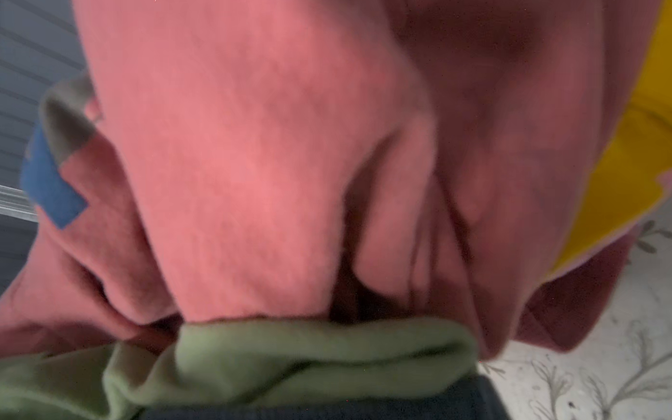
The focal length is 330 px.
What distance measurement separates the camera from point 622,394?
0.434 feet

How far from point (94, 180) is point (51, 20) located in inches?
19.98

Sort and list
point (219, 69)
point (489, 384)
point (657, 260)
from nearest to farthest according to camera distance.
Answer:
point (219, 69)
point (489, 384)
point (657, 260)

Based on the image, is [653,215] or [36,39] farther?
[36,39]

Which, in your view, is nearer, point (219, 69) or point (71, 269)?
point (219, 69)

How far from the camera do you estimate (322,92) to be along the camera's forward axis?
0.050 m

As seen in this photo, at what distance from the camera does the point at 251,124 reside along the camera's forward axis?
0.164 ft

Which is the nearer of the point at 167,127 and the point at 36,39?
the point at 167,127

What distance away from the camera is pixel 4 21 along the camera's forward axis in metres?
0.393

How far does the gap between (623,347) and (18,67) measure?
0.694 m

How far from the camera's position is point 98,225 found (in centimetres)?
7.1

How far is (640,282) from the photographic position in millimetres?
137

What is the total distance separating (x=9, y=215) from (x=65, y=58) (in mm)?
460

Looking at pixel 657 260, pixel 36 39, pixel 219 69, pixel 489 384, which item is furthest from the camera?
pixel 36 39

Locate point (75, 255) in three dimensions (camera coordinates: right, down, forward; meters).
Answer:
(-0.063, 0.010, 0.072)

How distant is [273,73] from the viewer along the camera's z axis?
0.048 metres

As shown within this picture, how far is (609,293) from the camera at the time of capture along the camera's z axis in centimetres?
13.8

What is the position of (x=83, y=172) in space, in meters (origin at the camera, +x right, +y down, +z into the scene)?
(-0.056, -0.008, 0.068)

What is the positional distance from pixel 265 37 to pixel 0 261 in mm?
916

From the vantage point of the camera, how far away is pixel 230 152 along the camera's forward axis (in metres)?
0.052

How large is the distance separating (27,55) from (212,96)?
0.594 metres

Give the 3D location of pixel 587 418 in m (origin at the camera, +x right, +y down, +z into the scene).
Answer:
(0.101, 0.080, 0.136)
